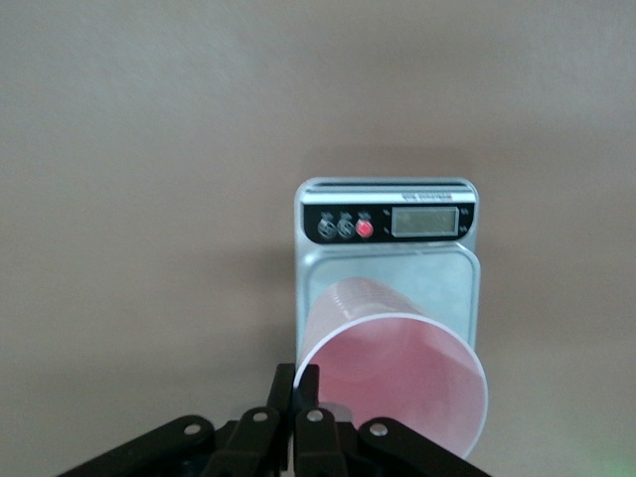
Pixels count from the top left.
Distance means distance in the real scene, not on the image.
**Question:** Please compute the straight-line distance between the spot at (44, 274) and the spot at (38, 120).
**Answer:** Straight line: 4.5 inches.

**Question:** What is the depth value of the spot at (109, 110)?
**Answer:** 10.8 inches from the camera.

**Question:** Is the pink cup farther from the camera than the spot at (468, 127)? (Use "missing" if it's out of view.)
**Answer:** no

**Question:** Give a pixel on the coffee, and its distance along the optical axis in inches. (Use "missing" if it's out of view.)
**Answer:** missing

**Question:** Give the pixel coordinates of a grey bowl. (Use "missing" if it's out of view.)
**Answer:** missing

